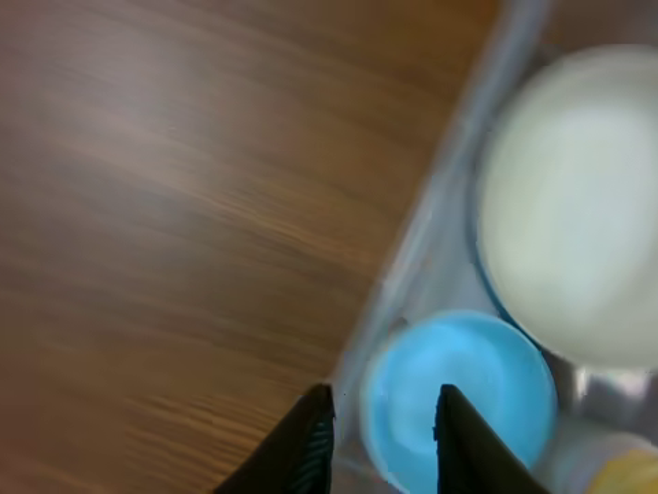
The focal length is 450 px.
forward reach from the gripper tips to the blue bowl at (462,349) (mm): 183
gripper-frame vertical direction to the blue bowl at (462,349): down
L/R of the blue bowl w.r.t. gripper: right
